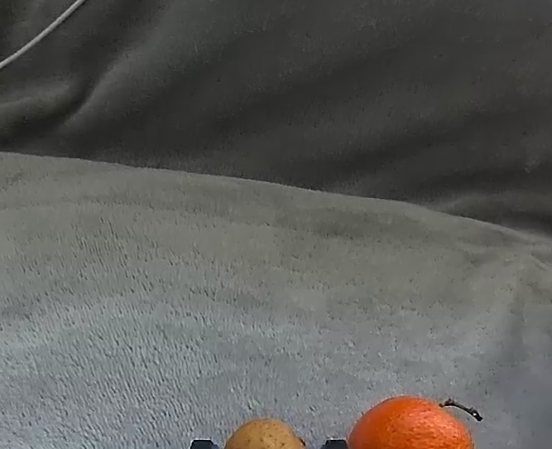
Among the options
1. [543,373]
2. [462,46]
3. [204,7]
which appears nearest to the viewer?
[543,373]

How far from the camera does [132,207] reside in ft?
0.66

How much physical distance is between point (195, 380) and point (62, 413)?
0.04 m

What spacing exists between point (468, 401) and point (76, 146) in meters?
0.22

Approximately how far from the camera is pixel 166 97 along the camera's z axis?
249mm

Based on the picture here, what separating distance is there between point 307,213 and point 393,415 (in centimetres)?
12.0

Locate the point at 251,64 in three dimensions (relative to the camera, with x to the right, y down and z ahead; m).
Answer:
(-0.012, -0.080, 0.244)

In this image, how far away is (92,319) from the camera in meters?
0.15

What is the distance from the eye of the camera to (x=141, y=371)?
14.6 centimetres

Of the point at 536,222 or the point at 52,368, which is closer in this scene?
the point at 52,368

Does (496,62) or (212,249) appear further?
(496,62)

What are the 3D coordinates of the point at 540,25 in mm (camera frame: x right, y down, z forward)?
(144, -117, 241)

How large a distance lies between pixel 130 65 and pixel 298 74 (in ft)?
0.27

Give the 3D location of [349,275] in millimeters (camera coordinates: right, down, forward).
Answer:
(30, 21, 208)

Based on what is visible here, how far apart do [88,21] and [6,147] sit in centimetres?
7.5

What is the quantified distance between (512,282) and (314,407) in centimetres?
14.0

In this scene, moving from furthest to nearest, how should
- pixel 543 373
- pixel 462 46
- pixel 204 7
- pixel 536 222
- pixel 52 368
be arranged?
1. pixel 536 222
2. pixel 462 46
3. pixel 204 7
4. pixel 543 373
5. pixel 52 368

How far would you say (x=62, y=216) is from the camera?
18.7cm

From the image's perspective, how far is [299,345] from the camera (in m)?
0.17

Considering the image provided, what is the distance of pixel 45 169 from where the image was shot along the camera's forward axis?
0.681ft

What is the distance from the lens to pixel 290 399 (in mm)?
153

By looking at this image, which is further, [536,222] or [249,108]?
[536,222]

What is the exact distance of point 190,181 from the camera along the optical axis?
226 millimetres
